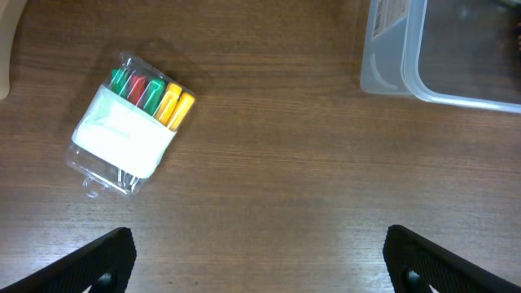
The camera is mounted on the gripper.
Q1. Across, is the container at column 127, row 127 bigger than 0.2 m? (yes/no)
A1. No.

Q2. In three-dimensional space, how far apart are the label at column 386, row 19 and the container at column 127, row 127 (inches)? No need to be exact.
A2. Approx. 9 in.

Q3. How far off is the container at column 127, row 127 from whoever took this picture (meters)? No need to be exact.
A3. Approx. 0.22 m.

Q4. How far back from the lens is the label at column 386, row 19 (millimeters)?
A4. Approx. 210 mm.

